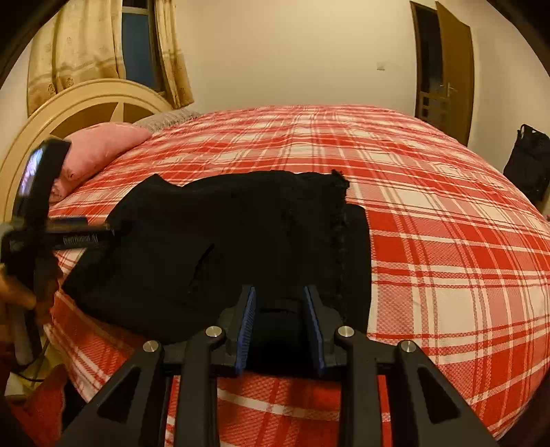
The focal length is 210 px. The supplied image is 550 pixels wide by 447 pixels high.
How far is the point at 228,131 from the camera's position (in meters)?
0.649

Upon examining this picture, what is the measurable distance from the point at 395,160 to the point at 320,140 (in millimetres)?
180

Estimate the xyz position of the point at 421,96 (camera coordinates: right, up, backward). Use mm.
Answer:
(1536, 1491, -1489)

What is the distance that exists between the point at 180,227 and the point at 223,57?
7.615 ft

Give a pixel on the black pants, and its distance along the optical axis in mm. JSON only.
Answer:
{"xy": [220, 248], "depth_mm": 165}

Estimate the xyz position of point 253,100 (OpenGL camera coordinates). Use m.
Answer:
(-0.244, 1.400, -1.844)

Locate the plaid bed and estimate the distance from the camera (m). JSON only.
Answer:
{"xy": [447, 241], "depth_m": 0.174}

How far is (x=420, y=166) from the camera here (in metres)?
0.334

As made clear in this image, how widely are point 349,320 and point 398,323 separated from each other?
1.72 inches

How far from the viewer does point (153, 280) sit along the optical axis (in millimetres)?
150

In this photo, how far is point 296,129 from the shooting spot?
21.60 inches

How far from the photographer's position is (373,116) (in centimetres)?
79.4

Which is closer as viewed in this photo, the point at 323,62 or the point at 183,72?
the point at 183,72

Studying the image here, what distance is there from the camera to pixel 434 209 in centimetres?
21.8

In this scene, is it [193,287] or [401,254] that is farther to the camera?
[401,254]

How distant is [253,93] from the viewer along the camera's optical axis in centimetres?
179.4

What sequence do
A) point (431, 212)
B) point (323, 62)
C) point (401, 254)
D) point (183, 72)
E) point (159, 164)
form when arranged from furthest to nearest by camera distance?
point (323, 62)
point (183, 72)
point (159, 164)
point (431, 212)
point (401, 254)

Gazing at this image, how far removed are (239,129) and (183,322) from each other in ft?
2.246

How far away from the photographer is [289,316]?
0.398 ft
